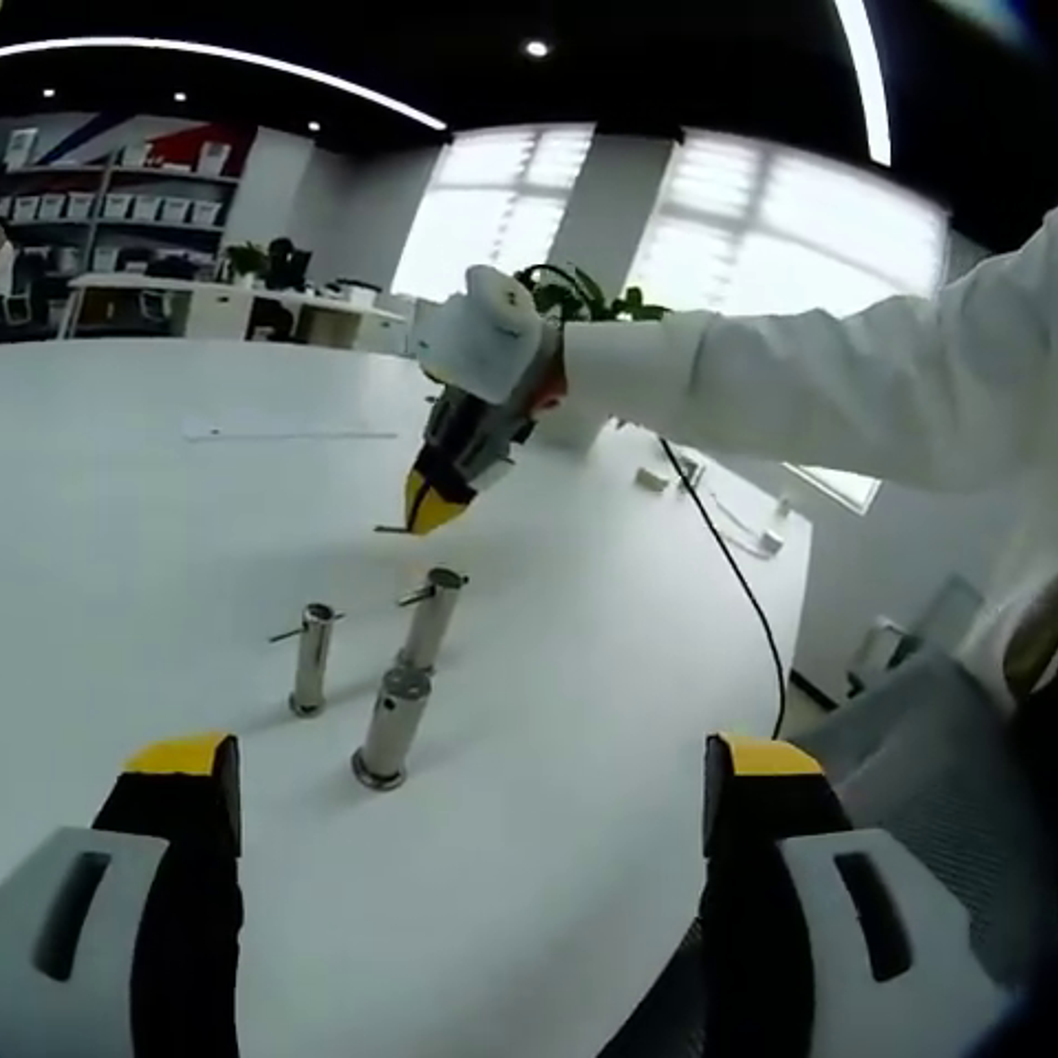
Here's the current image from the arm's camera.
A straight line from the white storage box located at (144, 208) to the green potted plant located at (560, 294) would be 500.7 centimeters long.
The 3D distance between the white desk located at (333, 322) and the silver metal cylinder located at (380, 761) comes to 365.1 centimeters.
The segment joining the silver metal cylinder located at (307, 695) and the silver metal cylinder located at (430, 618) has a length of 7.8 centimeters.
